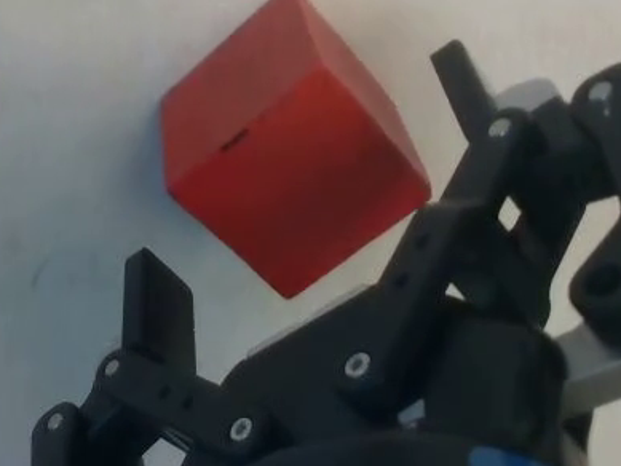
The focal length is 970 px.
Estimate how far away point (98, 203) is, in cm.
29.8
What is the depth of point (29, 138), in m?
0.28
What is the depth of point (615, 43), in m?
0.28
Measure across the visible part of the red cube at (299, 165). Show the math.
True size: about 6.8 cm
Endpoints: (205, 57), (366, 243)
Size in the image = sqrt((366 - 205)^2 + (243 - 57)^2) = 246 px
